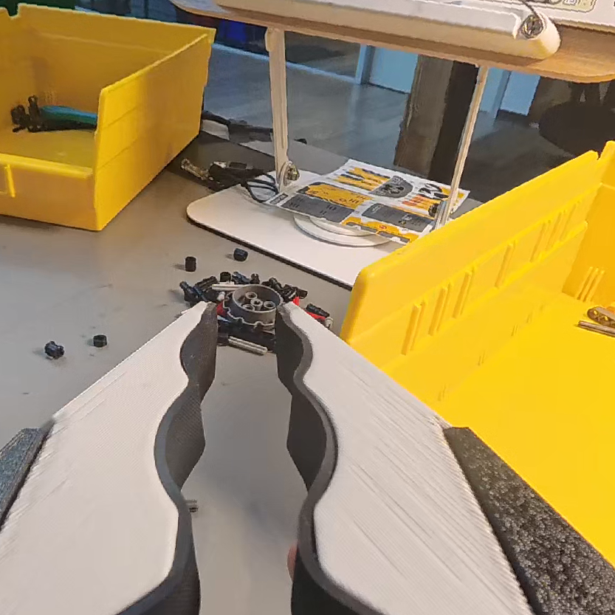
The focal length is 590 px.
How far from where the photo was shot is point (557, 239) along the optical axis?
38.4cm

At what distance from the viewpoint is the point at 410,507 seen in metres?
0.080

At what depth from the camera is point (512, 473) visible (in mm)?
88

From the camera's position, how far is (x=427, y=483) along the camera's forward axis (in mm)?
84

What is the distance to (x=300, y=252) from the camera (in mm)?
448

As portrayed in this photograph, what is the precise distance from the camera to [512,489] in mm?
85

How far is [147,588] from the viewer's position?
6.5 centimetres

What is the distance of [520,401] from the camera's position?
0.330 m
